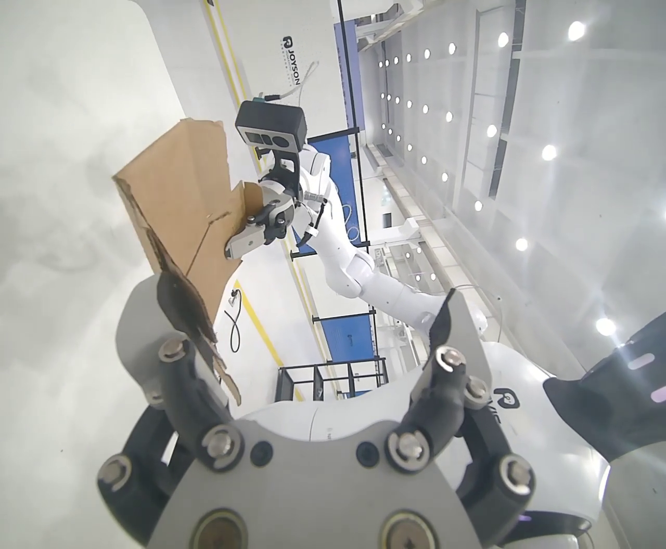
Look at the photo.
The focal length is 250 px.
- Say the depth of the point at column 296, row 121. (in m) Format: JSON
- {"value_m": 0.236}
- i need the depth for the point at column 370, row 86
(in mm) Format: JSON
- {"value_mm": 6653}
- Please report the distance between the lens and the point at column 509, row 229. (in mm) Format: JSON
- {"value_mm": 4483}
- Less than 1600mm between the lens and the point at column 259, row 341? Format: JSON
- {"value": false}
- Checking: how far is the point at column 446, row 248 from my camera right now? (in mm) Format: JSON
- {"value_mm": 5966}
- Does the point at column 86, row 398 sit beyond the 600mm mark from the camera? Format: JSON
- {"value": false}
